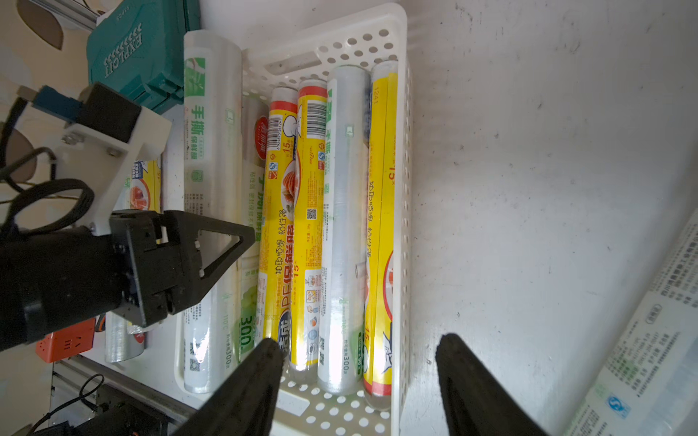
Input: As seen in the frame, should the white plastic wrap roll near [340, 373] be carried up or down to reach the white perforated basket near [364, 38]?
(A) up
(B) down
Output: A
Input: Are the gripper's fingertips right or left of the white plastic wrap roll from this viewpoint?
(A) left
(B) right
Output: B
